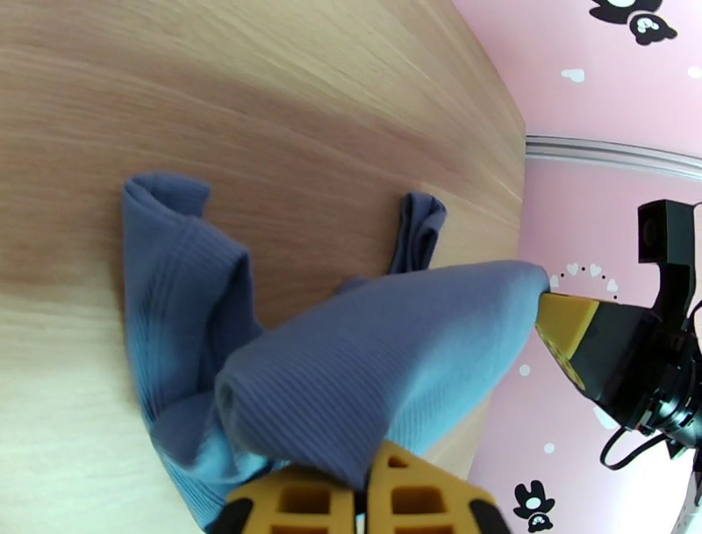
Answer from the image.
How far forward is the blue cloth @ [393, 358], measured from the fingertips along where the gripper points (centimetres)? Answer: 1.1 cm
